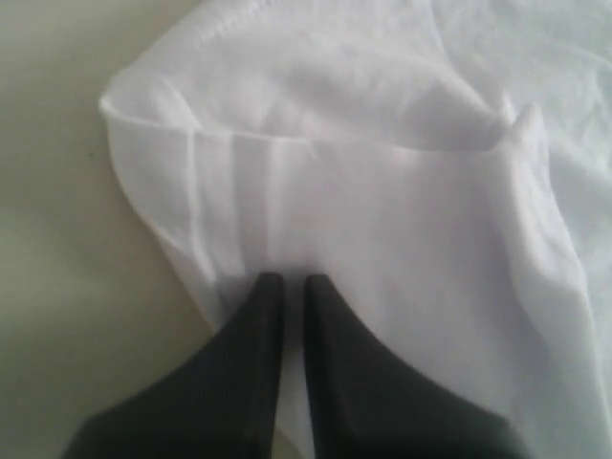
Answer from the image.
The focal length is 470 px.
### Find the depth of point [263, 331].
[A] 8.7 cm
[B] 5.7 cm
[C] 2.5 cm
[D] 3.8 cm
A

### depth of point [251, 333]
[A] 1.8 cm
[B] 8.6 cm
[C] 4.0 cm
B

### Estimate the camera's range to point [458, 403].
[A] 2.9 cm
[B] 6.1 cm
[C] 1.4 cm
B

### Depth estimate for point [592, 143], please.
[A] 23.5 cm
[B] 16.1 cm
B

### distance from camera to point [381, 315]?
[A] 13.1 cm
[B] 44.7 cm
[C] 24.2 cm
A

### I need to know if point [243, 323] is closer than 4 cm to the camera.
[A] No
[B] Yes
A

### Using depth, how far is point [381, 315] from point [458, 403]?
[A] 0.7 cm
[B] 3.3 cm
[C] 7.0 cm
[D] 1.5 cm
C

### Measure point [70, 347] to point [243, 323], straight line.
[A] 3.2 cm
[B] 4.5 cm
B

